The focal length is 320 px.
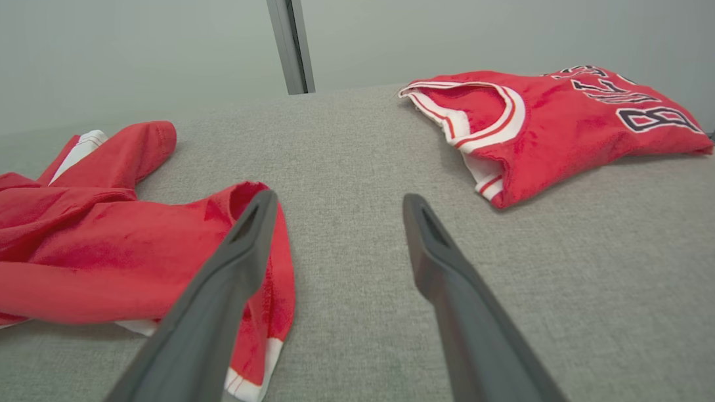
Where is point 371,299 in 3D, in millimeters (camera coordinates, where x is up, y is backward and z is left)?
(-53, -179, -7)

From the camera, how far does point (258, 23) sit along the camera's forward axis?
2.028 ft

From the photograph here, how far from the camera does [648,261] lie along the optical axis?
18.6 centimetres

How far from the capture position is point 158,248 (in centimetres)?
17.9

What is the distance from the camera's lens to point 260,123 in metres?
0.350

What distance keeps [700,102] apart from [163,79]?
1244 millimetres

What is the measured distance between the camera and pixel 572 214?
21.5cm

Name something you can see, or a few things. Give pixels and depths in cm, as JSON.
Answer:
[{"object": "garment", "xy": [55, 232], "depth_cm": 18.7}, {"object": "jersey", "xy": [555, 115], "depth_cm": 25.7}]

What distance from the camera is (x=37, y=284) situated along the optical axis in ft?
0.532

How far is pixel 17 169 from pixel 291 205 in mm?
343

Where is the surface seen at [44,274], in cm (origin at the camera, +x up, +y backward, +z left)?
(-4.2, -16.7, 17.4)

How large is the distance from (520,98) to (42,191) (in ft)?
1.221

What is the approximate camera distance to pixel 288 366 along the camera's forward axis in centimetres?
15.7

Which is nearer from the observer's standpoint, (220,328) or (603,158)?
(220,328)

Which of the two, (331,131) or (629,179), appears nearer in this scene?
(629,179)

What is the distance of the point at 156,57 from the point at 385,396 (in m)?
0.787

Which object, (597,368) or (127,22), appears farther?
(127,22)

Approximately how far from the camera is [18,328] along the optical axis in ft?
0.597
